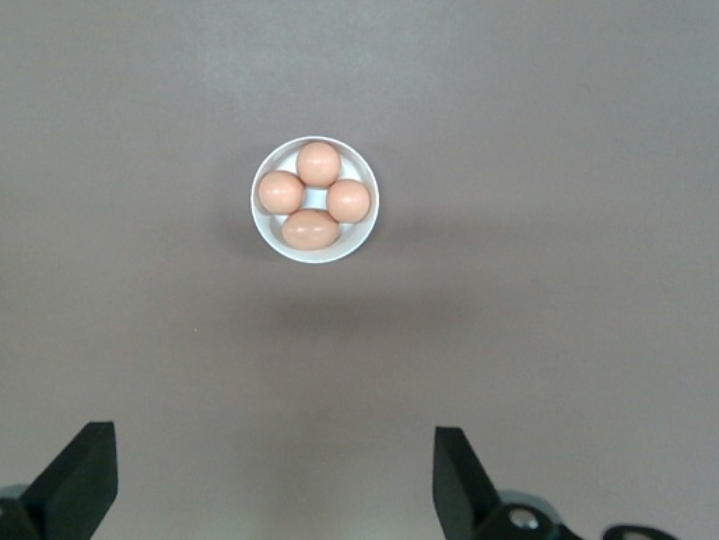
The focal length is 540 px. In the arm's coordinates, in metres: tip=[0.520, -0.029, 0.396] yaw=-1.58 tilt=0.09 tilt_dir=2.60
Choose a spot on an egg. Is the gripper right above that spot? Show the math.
Egg: at (309, 230)
Spot straight below the gripper: (317, 230)
Error right in the image ~ -0.007 m
Error up in the image ~ 0.001 m
Image right, in the arm's axes = (cos(yaw), sin(yaw)) = (cos(-1.58), sin(-1.58)) = (-0.009, -1.000)
Image up, in the arm's axes = (-sin(yaw), cos(yaw)) = (1.000, -0.009)
Move = error right * image right + error up * image up = -0.007 * (-0.009, -1.000) + 0.001 * (1.000, -0.009) = (0.001, 0.007) m
New position = tip + move = (0.520, -0.029) + (0.001, 0.007) = (0.521, -0.022) m
Length of the move = sqrt(0.001**2 + 0.007**2) = 0.007 m
Lined up (within 0.02 m)? 0.007 < 0.02, so yes
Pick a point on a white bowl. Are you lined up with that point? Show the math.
White bowl: at (281, 160)
Spot straight below the gripper: (317, 230)
Error right in the image ~ -0.035 m
Error up in the image ~ 0.066 m
Image right, in the arm's axes = (cos(yaw), sin(yaw)) = (cos(-1.58), sin(-1.58)) = (-0.009, -1.000)
Image up, in the arm's axes = (-sin(yaw), cos(yaw)) = (1.000, -0.009)
Move = error right * image right + error up * image up = -0.035 * (-0.009, -1.000) + 0.066 * (1.000, -0.009) = (0.066, 0.034) m
New position = tip + move = (0.520, -0.029) + (0.066, 0.034) = (0.586, 0.005) m
Length of the move = sqrt(0.066**2 + 0.034**2) = 0.074 m
Lined up (within 0.02 m)? 0.074 >= 0.02, so no
